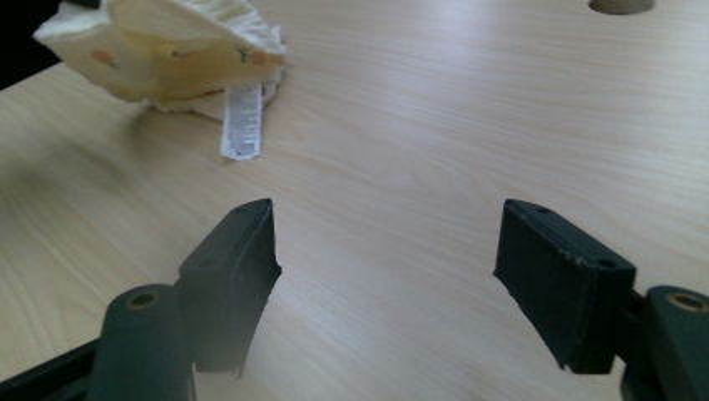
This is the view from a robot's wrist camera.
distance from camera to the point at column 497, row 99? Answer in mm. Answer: 254 mm.
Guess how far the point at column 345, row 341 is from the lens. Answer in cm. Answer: 15.6 cm.
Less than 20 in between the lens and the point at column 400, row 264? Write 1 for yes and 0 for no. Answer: 1
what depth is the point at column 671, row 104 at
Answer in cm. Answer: 22.2 cm.
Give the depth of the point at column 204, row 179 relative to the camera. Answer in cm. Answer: 24.8 cm.
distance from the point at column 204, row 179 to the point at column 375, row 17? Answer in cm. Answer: 26.1 cm.
